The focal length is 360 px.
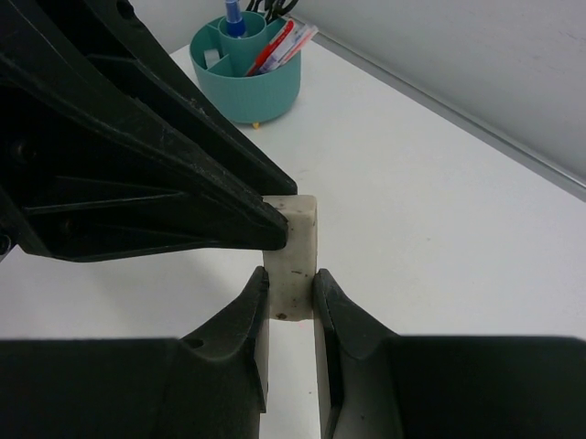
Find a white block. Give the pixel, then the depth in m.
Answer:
[295,233], 0.130 m

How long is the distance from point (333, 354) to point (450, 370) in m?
0.035

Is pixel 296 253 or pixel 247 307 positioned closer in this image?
pixel 247 307

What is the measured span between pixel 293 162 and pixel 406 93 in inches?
9.52

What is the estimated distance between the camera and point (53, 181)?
0.357 ft

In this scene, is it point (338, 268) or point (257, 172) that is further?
point (338, 268)

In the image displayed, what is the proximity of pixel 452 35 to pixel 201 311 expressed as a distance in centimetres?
51.3

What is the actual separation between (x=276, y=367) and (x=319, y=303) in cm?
27.5

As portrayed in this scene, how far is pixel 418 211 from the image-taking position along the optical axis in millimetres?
441

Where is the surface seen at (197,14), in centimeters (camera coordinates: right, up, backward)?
(-19.6, 40.8, -69.9)

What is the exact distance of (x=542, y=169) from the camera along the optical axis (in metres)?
0.494

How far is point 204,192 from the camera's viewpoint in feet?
0.352

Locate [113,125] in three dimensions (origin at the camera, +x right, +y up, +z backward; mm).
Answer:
(-46, 24, -89)

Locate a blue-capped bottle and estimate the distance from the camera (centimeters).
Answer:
[234, 20], 42.7 centimeters

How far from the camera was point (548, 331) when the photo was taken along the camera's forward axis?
36.5 cm

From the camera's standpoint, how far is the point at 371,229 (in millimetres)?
430

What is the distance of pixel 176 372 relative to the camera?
0.114 ft

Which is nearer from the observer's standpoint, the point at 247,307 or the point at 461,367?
the point at 461,367

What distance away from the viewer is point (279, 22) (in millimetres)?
492
